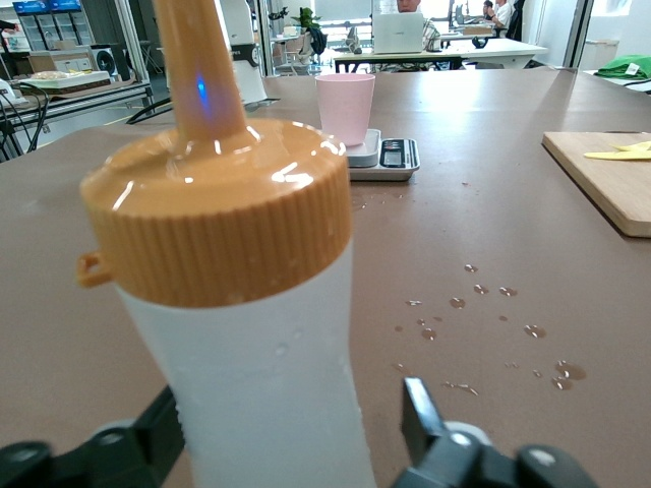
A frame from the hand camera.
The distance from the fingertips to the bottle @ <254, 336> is 101 mm.
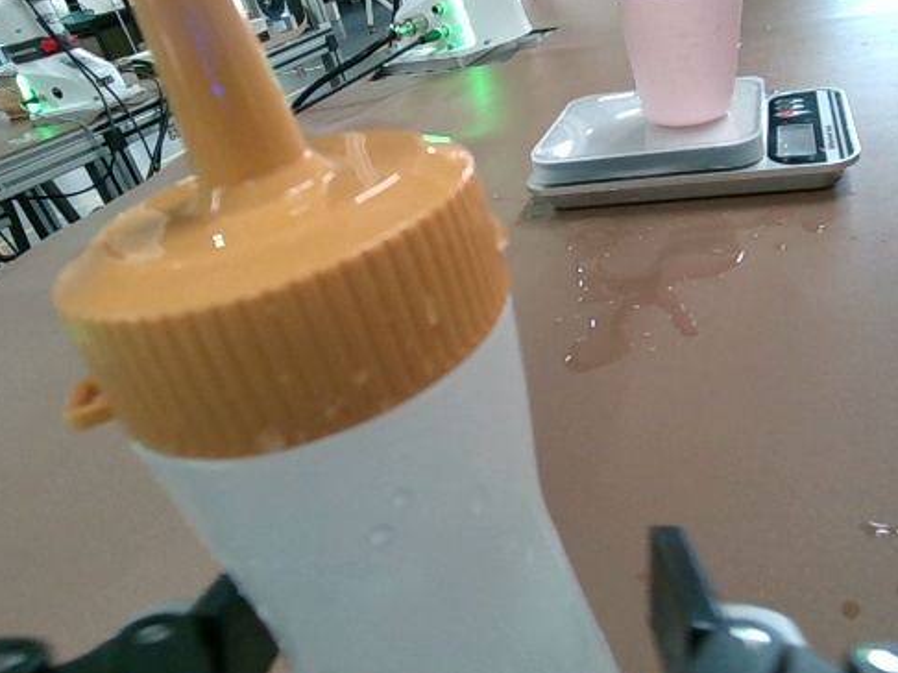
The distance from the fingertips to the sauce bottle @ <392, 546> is 80 mm.
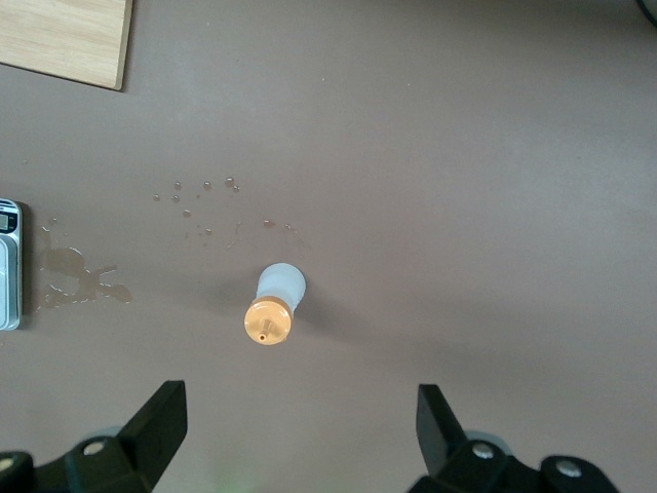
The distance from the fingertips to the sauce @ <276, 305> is 288 mm.
